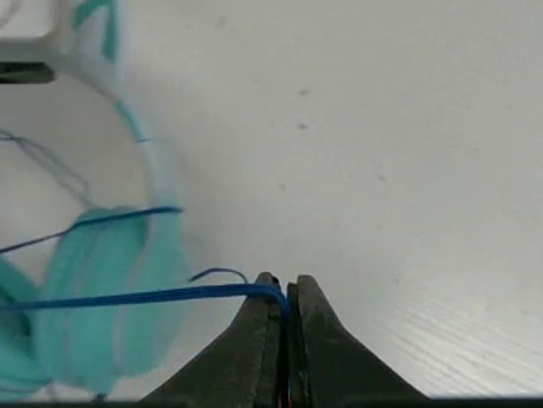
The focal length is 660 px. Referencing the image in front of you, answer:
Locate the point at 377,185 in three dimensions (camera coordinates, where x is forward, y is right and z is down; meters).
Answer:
(0.479, 0.078, -0.014)

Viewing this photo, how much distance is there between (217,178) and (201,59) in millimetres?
96

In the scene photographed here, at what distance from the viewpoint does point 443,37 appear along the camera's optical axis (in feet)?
1.60

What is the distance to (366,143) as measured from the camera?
0.48m

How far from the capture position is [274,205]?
1.598 feet

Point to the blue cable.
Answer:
(86,301)

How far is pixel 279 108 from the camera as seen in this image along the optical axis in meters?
0.50

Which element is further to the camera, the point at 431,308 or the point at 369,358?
the point at 431,308

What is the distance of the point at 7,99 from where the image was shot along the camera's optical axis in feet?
1.74

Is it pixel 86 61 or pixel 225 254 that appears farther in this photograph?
pixel 225 254

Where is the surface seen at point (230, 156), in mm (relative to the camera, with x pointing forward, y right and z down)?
(497, -31, -35)

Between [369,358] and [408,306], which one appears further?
[408,306]

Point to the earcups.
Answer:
(36, 319)

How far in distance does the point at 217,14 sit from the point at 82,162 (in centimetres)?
15.6

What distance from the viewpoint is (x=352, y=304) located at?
1.535 ft

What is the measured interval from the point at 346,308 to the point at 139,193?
17.6 cm

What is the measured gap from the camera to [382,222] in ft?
1.55

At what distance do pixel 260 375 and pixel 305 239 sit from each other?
15.48 inches

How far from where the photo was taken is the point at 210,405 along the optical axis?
0.08 metres
